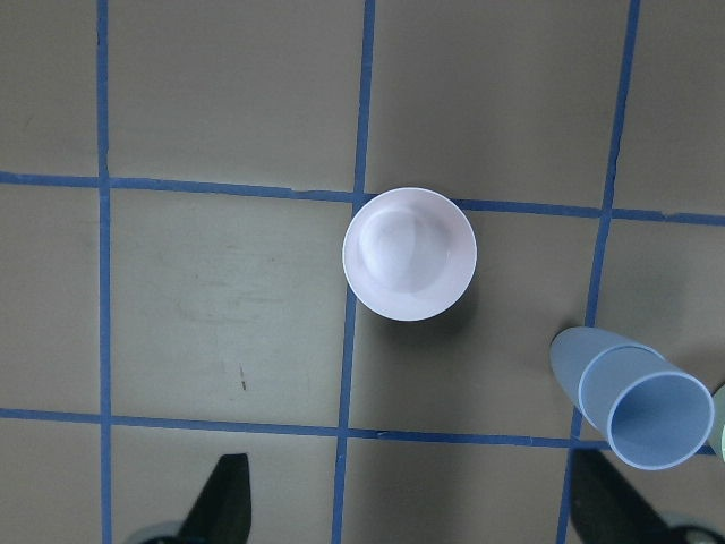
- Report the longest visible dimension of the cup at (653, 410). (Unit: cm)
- approx. 14.9 cm
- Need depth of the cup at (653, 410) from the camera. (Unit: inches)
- approx. 16.8 in
